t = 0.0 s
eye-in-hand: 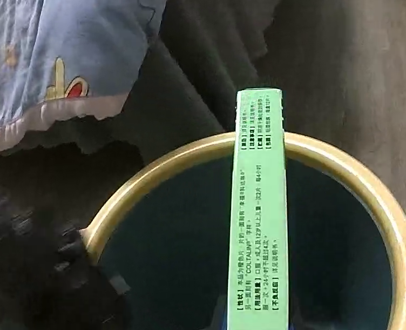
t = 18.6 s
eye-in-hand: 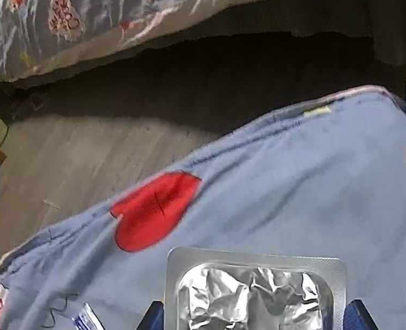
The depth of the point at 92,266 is 0.287 m.
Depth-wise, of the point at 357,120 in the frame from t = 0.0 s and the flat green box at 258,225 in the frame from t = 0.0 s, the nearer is the flat green box at 258,225 in the frame from t = 0.0 s.
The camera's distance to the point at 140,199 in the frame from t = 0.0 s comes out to 0.292 m.
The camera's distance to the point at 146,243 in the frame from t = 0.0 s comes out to 0.306 m.
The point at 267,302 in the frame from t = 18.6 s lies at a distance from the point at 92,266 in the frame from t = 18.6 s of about 0.224 m.
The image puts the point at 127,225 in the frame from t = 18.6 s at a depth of 0.286 m.
